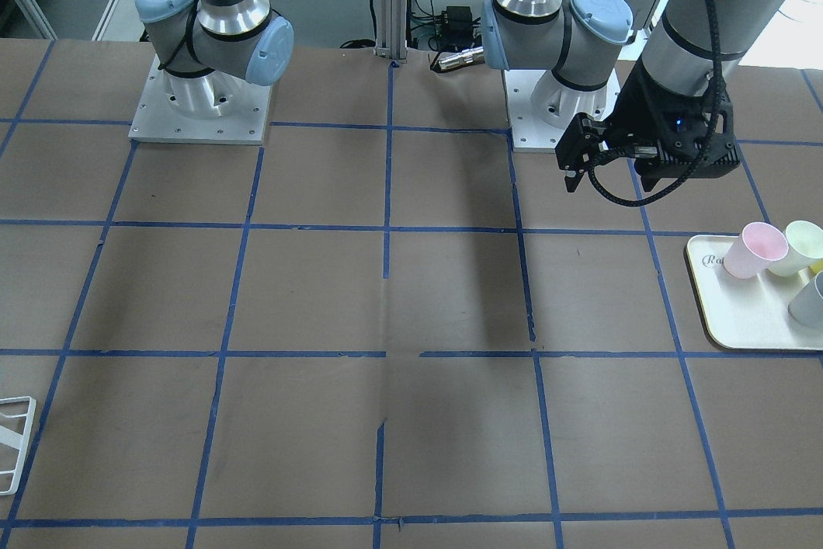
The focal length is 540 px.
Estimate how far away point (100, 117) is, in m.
1.07
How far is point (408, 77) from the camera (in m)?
1.16
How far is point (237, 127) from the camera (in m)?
1.05
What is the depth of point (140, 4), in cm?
89.0
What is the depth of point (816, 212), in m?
1.04
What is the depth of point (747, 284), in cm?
94.2
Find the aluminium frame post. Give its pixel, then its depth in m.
(391, 5), 1.090 m
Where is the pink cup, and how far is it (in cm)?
(759, 244), 93.4 cm
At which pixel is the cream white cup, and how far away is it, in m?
(807, 242), 0.935 m
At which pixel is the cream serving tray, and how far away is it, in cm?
(751, 314), 91.5 cm
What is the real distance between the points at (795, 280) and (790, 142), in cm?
35.1
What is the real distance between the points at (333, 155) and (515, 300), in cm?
44.8
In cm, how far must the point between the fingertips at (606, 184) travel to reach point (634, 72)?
16.3
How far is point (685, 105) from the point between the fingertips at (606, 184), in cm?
16.3
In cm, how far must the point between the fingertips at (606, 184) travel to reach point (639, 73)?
16.6
